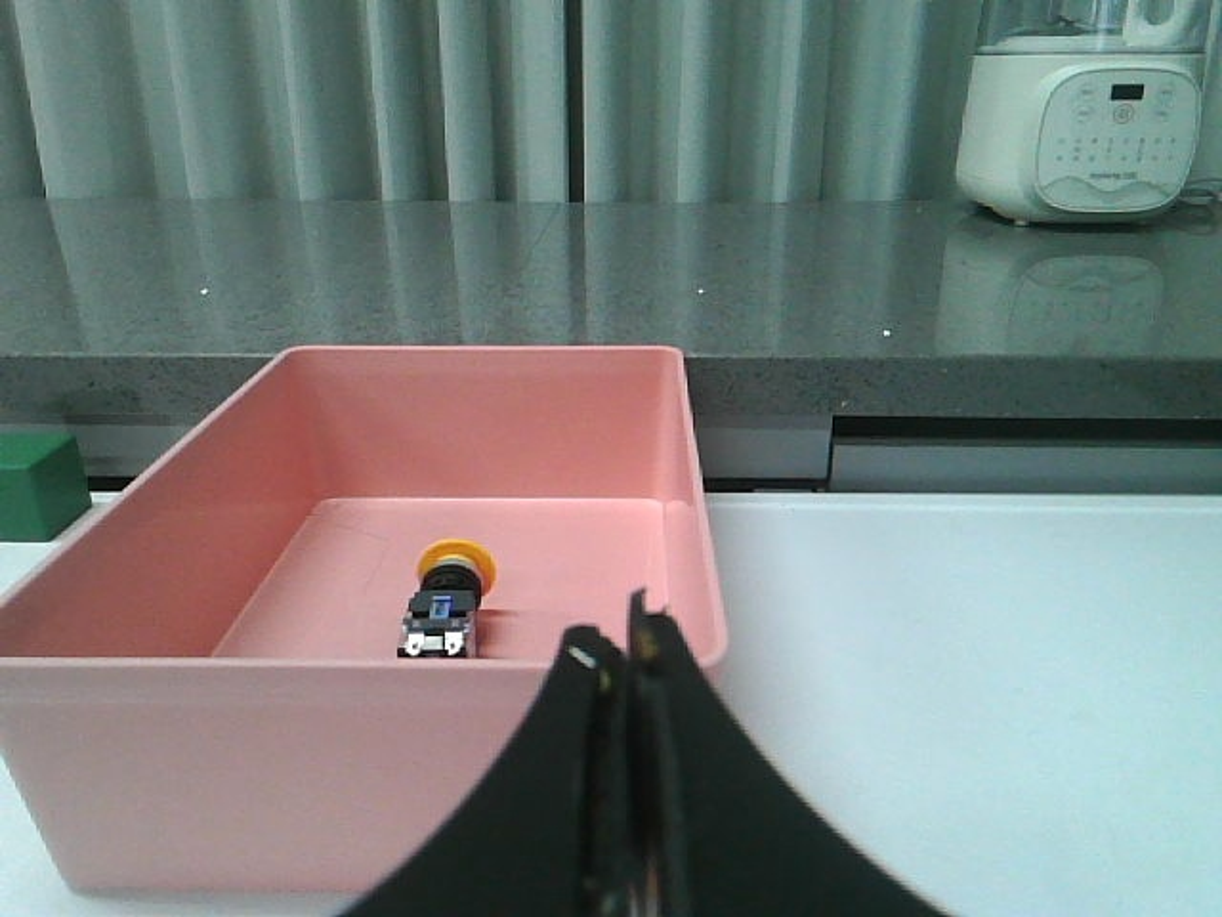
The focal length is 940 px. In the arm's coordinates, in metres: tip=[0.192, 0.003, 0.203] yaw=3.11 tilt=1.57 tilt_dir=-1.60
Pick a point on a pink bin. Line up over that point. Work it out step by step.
Pink bin: at (231, 767)
Where the gripper would land: below the picture
Gap right in the picture ≈ -0.127 m
Gap up in the picture ≈ 0.142 m
Picture right, in the arm's axes = (cos(yaw), sin(yaw)) = (cos(3.11), sin(3.11)) = (-1.000, 0.032)
Picture up, in the arm's axes = (-sin(yaw), cos(yaw)) = (-0.032, -1.000)
Move = gap right × picture right + gap up × picture up = -0.127 × (-1.000, 0.032) + 0.142 × (-0.032, -1.000) = (0.122, -0.146) m
Target = tip + move = (0.192, 0.003) + (0.122, -0.146) = (0.314, -0.143) m
Distance to move = √(0.122² + (-0.146)²) = 0.190 m
Lined up already (within 0.02 m)? 0.190 ≥ 0.02, so no
